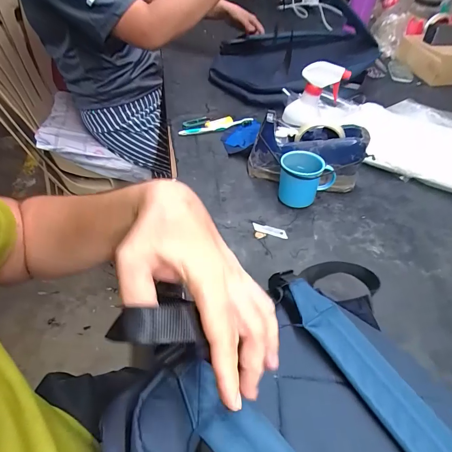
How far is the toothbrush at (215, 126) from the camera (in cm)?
74.4
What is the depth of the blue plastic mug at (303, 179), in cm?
58.9
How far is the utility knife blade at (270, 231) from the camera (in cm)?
56.1
